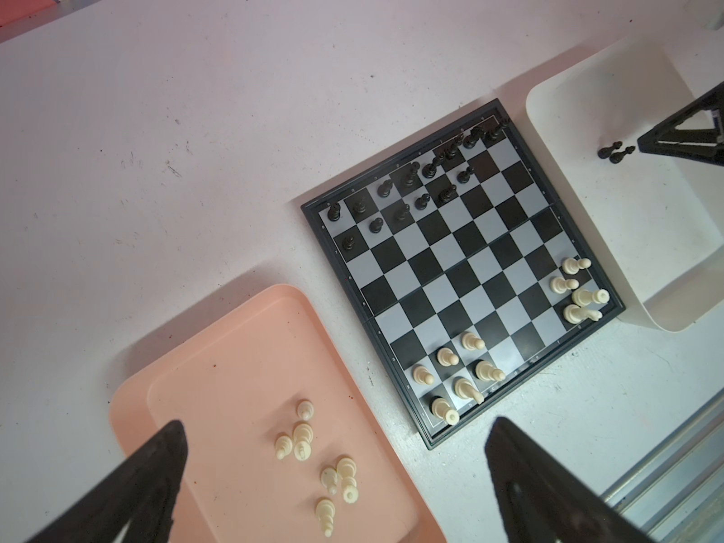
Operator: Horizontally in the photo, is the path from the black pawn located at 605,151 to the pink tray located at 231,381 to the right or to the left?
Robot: Left
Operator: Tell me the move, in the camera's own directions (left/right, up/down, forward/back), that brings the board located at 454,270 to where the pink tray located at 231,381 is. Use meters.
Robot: Left 0.221 m, down 0.101 m, back 0.013 m
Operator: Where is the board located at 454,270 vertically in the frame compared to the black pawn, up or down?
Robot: Down
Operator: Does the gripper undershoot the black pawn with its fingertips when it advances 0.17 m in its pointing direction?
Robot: Yes
